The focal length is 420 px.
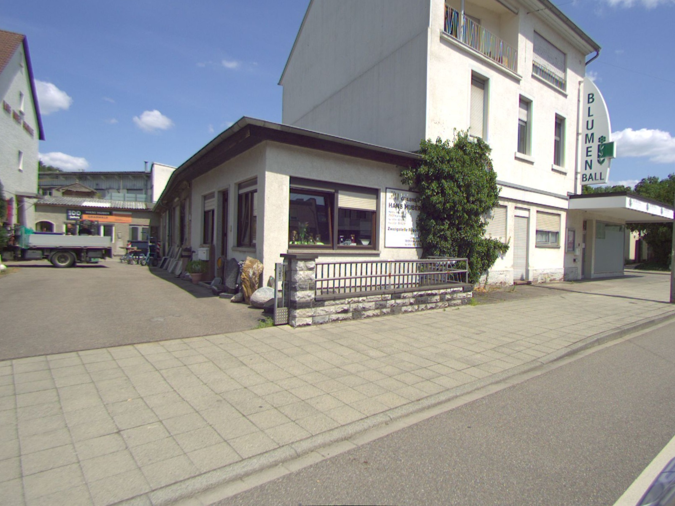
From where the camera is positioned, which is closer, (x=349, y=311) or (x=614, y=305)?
(x=349, y=311)

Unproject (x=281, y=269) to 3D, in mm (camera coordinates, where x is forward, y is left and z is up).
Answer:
(6782, 894, -254)

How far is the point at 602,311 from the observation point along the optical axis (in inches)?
371

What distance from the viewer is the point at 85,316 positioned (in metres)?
6.71

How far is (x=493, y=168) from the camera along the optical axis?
44.3 feet

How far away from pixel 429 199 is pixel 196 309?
21.3 ft

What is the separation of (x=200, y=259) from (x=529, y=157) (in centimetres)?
1186

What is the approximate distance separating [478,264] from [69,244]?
15410 millimetres

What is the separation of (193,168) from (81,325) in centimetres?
711

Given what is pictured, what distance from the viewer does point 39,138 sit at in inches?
1196

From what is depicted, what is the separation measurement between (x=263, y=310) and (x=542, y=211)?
504 inches

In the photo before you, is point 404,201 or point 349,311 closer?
point 349,311

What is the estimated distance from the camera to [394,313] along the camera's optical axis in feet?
26.7

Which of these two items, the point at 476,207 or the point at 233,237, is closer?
the point at 233,237

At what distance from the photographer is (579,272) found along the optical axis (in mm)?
18208

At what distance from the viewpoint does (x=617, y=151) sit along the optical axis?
16789 mm

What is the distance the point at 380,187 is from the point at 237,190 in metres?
3.56

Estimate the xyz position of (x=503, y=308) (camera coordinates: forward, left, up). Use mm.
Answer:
(9284, -3736, -1193)

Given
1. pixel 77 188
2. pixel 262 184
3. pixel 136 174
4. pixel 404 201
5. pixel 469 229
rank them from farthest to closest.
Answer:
pixel 136 174, pixel 77 188, pixel 469 229, pixel 404 201, pixel 262 184

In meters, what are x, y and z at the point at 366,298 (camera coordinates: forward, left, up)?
(7.68, -0.53, -0.81)

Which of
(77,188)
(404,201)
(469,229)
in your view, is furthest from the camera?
(77,188)

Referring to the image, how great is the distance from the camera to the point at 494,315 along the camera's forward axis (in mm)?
8318

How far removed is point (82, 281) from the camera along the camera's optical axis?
11.4 m
